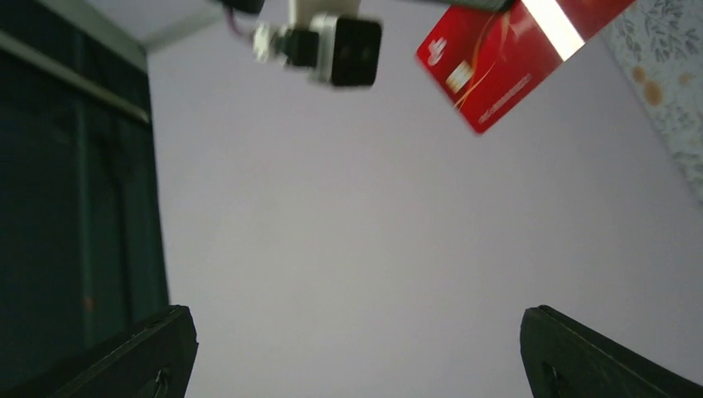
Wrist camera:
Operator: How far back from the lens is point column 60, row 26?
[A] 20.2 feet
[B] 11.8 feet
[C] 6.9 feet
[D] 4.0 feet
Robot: C
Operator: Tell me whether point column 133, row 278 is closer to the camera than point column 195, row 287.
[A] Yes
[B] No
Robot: B
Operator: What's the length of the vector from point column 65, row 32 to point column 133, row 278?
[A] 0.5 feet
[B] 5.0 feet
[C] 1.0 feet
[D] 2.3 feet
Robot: B
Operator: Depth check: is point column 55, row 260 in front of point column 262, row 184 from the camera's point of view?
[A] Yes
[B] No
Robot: B
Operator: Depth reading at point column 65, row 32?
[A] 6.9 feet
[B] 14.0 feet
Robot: A
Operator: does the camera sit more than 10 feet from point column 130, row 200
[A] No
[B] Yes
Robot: A
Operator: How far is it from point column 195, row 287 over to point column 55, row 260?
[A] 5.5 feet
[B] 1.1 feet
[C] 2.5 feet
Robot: A
